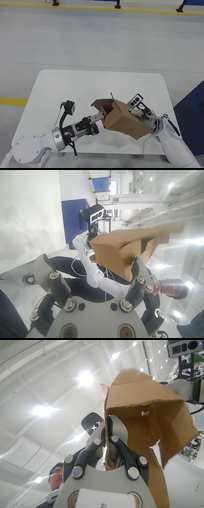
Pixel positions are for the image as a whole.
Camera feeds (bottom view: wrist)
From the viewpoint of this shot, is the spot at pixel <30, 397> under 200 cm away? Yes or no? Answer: no
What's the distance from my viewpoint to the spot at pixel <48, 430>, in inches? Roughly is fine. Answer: 142 in
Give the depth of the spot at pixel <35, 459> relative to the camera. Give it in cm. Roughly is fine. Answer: 377 cm
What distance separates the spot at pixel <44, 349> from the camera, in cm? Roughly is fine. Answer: 258 cm
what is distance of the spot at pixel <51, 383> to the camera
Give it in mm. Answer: 3100 mm
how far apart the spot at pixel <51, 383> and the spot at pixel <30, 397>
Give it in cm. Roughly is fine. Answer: 111 cm
